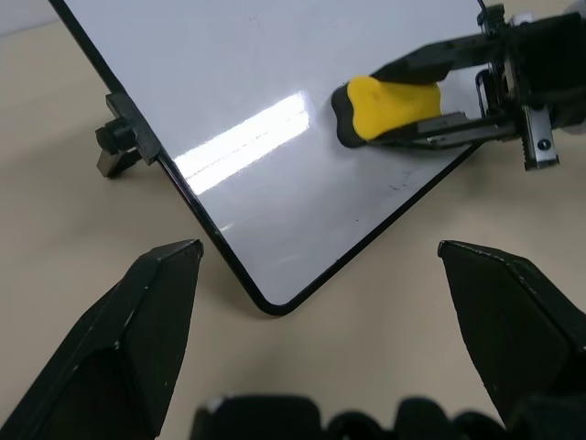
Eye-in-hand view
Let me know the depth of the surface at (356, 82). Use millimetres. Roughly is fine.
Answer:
Estimated at 180 mm.
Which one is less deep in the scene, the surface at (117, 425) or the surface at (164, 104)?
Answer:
Closer: the surface at (117, 425)
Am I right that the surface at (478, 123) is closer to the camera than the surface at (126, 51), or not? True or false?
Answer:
false
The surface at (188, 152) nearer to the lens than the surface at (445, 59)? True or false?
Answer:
true
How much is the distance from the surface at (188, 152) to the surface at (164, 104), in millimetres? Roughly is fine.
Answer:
Around 21 mm.
